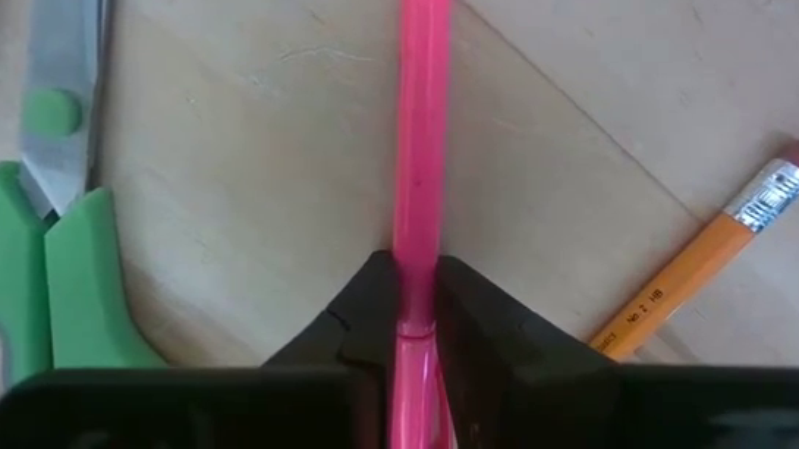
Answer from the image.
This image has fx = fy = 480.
If the image were flipped only top to bottom, which side of the pink pen at x=424, y=112 would the orange pencil at x=716, y=251 be on, right or left?
a) right
b) left
-> a
An arrow drawn on the photo from the pink pen at x=424, y=112 to the orange pencil at x=716, y=251 points which way horizontally, left or right?
a) right
b) left
-> a
To crop the orange pencil at x=716, y=251 out of the photo while keeping the pink pen at x=424, y=112, which edge should you trim from: bottom or top?
a) top
b) bottom
-> b
A scanner reads this picture one horizontal line at a time, beginning with the top line. Which of the pink pen at x=424, y=112 or the orange pencil at x=716, y=251 does it reach first?
a) the pink pen
b) the orange pencil
-> a
